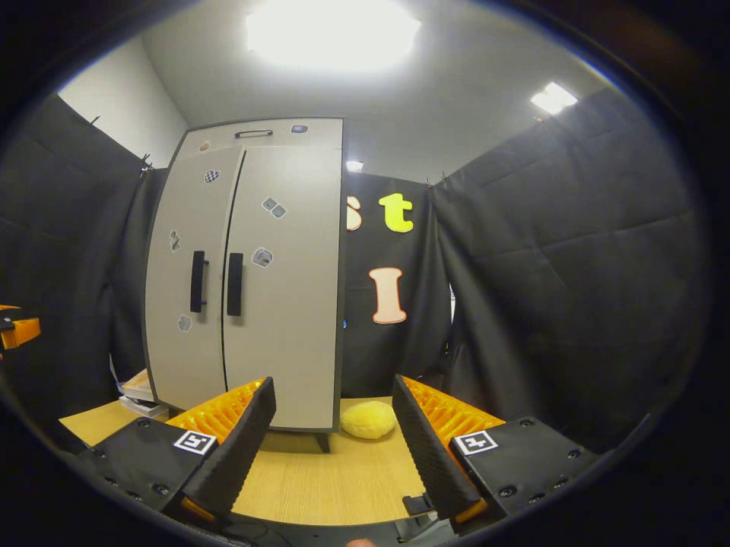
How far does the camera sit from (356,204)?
1.275 metres

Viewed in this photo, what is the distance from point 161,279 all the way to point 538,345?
1.160 m

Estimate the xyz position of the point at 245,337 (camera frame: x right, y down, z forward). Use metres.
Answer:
(-0.239, 0.148, 0.433)

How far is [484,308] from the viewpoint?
985mm

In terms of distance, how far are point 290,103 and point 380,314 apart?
2205 mm

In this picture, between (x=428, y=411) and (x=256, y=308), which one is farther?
(x=256, y=308)

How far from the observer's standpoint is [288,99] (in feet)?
5.211

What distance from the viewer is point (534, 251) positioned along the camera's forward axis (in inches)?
28.81

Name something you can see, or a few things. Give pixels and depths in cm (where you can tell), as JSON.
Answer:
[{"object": "wooden table", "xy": [334, 487]}, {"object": "yellow sponge", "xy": [367, 418], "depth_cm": 57.3}]

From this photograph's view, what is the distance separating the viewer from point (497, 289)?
0.912m

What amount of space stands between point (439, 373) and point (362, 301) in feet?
1.962

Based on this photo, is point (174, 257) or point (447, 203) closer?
point (174, 257)

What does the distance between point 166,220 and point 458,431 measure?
688 millimetres

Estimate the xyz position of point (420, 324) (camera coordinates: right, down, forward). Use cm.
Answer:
(29.0, 29.4, 120.0)

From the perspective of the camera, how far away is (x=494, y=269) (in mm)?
926

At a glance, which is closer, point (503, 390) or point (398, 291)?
point (503, 390)

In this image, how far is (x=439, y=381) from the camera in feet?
3.679

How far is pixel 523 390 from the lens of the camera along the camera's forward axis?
0.671 m
